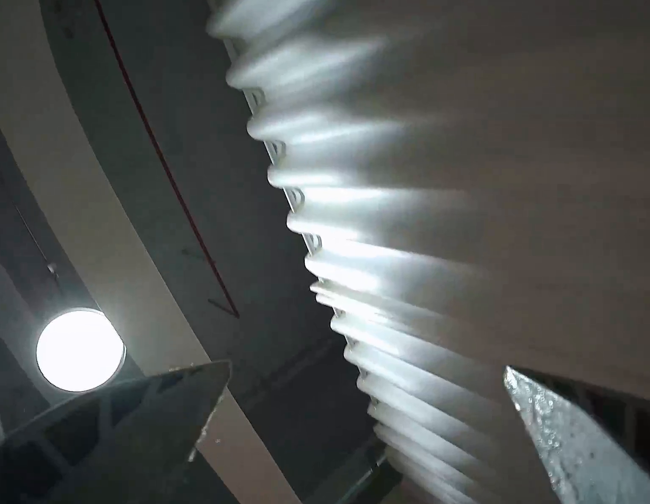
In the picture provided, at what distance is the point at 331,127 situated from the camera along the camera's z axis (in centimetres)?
141.8

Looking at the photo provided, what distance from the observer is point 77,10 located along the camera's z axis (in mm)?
2505

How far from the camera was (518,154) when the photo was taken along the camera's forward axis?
88.7cm

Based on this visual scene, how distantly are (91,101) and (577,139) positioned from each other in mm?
2994

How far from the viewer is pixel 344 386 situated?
390.4 cm

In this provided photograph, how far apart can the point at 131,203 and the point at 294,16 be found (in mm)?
2223

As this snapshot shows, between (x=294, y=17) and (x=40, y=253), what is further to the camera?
(x=40, y=253)

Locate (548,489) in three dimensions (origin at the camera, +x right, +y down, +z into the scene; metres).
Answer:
(0.837, 0.912, 1.396)

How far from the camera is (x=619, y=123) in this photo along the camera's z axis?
0.68 meters

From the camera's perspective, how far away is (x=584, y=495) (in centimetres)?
7.0

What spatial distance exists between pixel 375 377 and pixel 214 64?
254.9 cm

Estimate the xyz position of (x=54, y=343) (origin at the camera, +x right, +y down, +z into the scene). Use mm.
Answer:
(-1379, 460, 2036)

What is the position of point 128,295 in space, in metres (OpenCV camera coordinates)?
(-0.602, 0.133, 1.268)

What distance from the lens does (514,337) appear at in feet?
3.89

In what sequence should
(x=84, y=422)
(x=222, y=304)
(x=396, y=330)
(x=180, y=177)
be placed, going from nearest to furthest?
1. (x=84, y=422)
2. (x=396, y=330)
3. (x=180, y=177)
4. (x=222, y=304)

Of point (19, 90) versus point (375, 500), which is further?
point (375, 500)

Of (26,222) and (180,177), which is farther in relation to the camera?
(180,177)

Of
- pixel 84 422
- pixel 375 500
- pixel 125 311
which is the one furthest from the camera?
pixel 375 500

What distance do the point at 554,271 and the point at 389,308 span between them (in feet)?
2.66

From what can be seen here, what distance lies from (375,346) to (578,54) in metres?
1.54

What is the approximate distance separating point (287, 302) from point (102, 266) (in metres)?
2.89

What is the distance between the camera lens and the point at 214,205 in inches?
133.92

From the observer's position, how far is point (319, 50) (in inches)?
50.01
